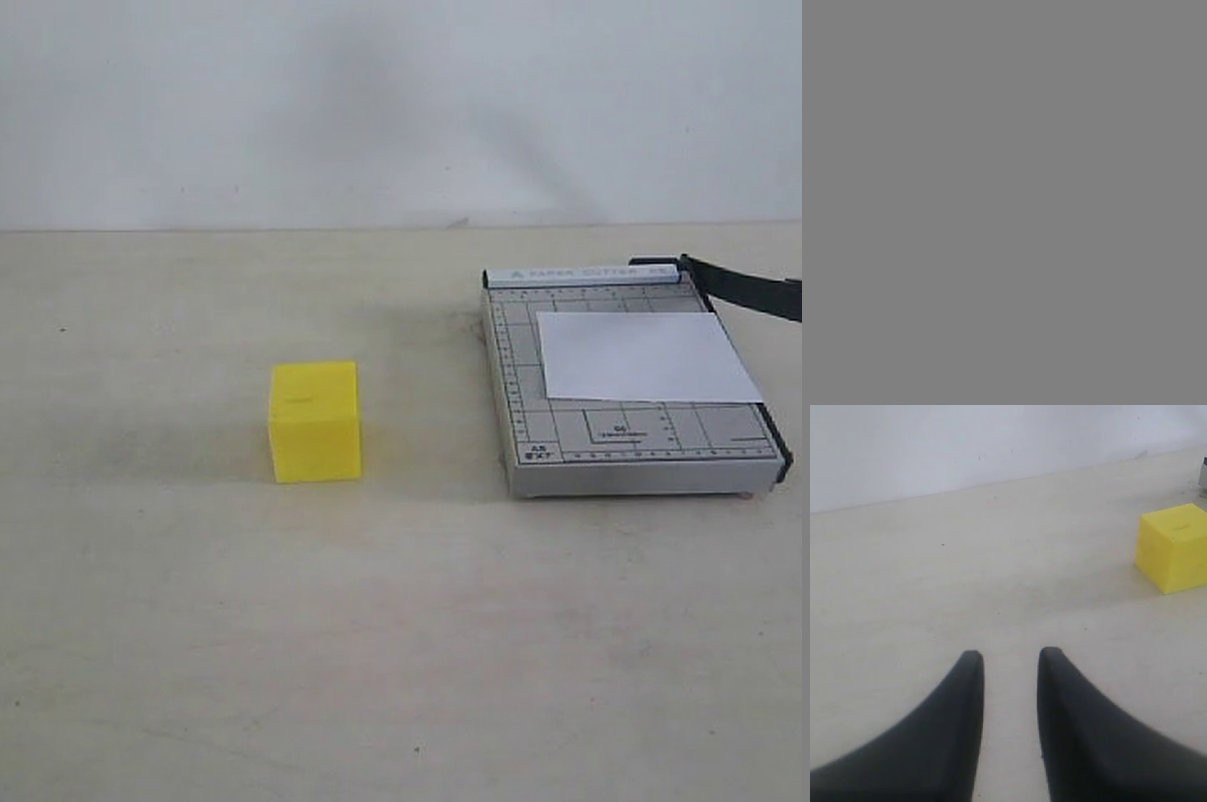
Depth of the cube at pixel [1182, 548] from the viewer? In mm, please.
roughly 375 mm
Say which is nearer to the lens: pixel [879, 752] or pixel [1057, 442].
pixel [879, 752]
I'd like the distance from the camera to pixel [971, 726]. In mm, please.
roughly 87 mm
Which lies at a shorter distance from the camera: pixel [1166, 504] or pixel [834, 626]?
pixel [834, 626]
Guess how far pixel [1178, 725] is from the lens. In mm, please.
roughly 290 mm
What depth does the camera see pixel [943, 592] at? In mm, please.
roughly 437 mm
What's the distance between pixel [834, 626] and the cube at pixel [1182, 548]? In mm, please.
roughly 342 mm
